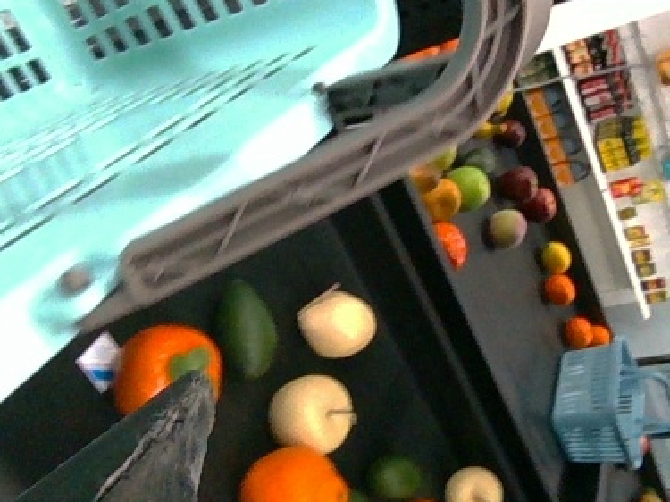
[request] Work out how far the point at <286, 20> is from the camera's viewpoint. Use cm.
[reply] 37.3 cm
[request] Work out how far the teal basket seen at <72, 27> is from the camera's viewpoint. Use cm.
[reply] 41.9 cm
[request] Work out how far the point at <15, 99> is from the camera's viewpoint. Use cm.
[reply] 40.2 cm
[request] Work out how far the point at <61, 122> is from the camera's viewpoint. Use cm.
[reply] 40.4 cm
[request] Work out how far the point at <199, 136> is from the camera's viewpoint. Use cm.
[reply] 27.5 cm
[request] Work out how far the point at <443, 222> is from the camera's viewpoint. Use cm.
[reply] 115.6 cm
